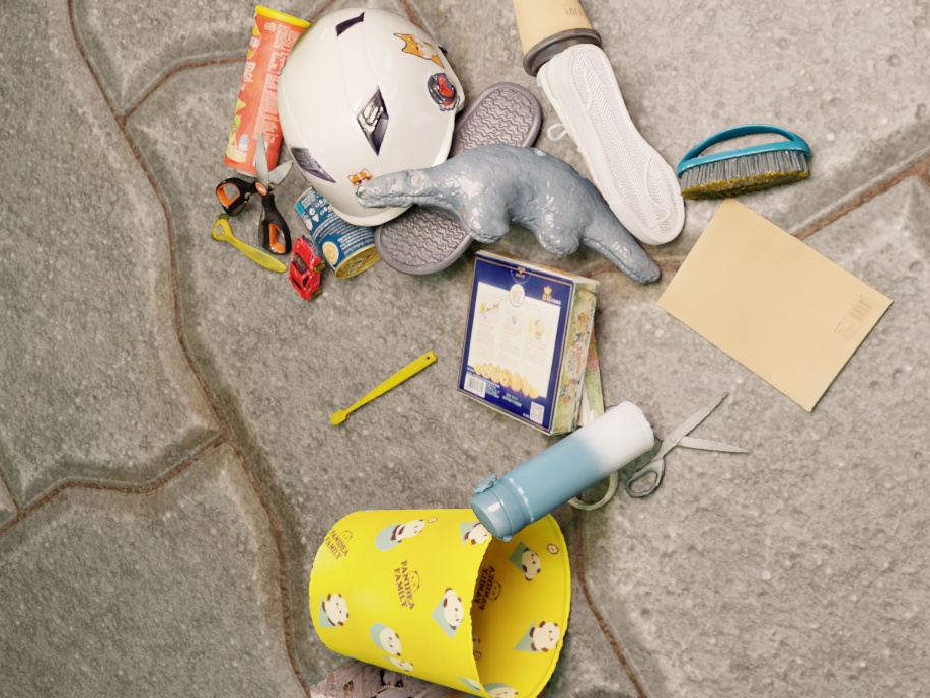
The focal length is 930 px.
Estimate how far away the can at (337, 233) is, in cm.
121.5
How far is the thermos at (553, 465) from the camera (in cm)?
103.6
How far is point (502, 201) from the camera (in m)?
0.997
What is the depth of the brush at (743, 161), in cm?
100.4
